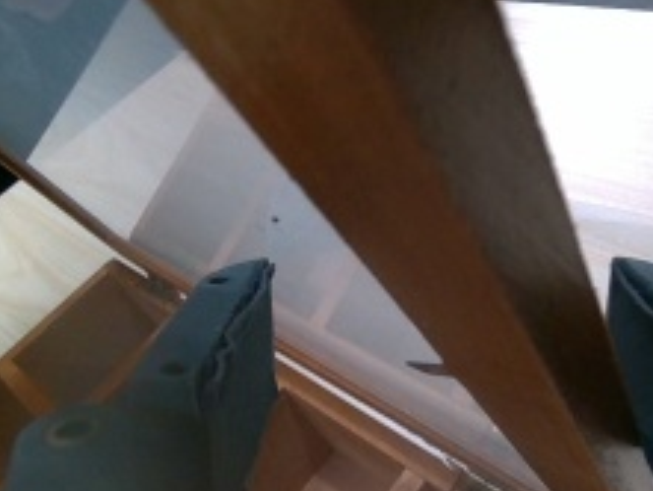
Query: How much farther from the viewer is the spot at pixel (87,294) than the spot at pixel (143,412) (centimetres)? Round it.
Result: 23
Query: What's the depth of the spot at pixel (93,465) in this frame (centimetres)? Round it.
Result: 6
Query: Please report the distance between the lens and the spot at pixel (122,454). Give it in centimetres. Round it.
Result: 6
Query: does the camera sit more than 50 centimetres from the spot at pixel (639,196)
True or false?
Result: false
